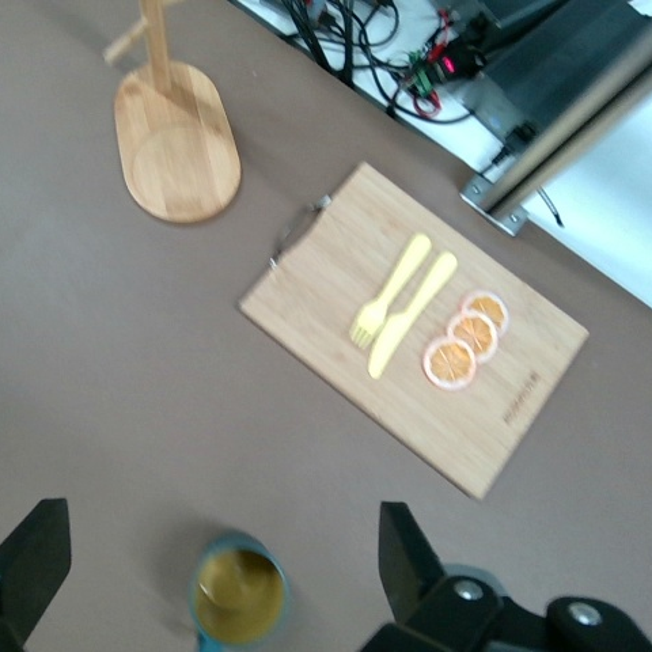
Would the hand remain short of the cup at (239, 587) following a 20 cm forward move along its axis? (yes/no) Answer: Yes.
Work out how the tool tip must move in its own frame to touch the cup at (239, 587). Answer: 0.7 cm to the left, 22.2 cm down, 33.8 cm forward.
